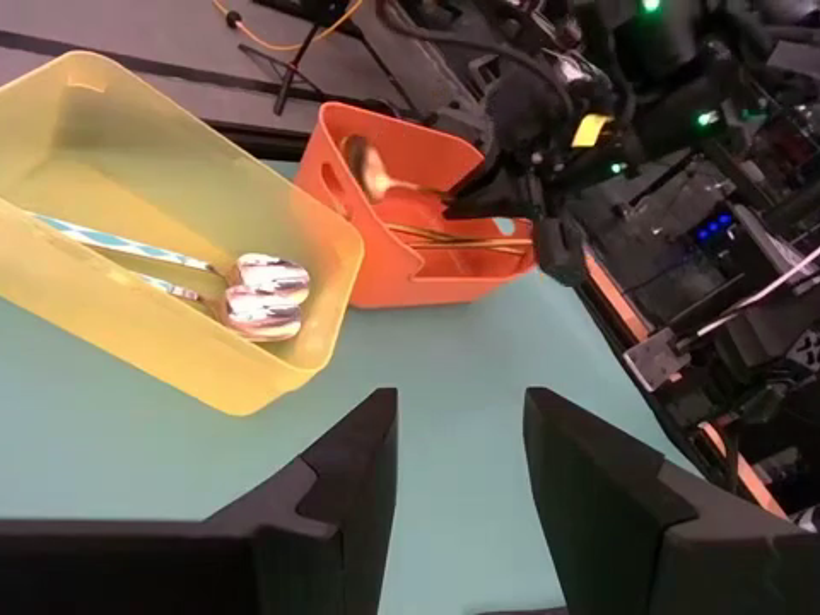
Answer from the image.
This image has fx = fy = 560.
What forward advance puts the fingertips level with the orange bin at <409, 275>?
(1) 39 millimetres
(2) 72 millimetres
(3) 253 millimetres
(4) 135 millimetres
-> 3
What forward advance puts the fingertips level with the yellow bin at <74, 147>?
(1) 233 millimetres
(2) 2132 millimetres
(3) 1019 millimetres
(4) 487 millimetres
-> 1
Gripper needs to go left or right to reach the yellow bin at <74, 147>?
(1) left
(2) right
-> 1
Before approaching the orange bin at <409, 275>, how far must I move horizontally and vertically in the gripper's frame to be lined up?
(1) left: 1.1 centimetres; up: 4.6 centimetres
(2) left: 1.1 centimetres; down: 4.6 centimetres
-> 2
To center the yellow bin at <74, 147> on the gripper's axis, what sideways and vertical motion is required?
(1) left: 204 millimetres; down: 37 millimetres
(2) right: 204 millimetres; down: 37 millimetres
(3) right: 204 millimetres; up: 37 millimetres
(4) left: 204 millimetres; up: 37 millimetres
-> 4
